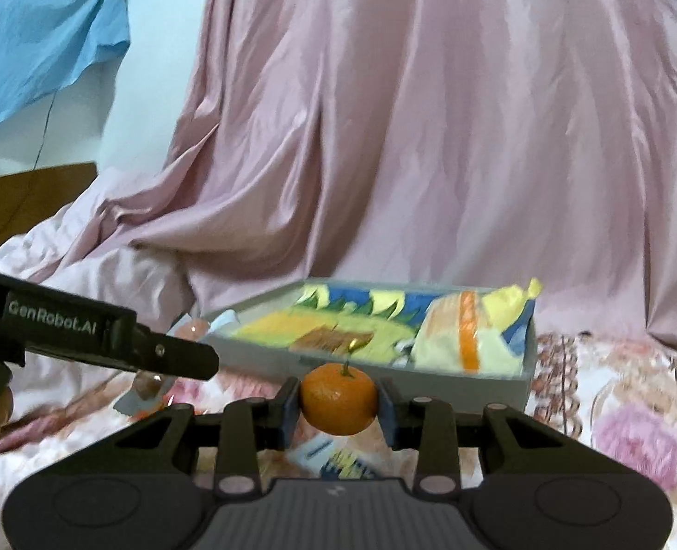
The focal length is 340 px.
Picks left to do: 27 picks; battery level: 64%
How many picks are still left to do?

There are 27 picks left to do.

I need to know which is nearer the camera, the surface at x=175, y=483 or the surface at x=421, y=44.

The surface at x=175, y=483

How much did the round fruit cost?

Can't tell from the photo.

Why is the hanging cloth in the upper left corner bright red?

It isn't red; the cloth in the upper left corner is light blue.

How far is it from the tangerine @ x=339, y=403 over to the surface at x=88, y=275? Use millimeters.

450 millimeters

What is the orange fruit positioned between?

The two black gripper fingers.

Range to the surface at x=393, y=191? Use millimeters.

590 millimeters

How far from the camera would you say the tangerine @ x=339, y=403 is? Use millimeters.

120 millimeters

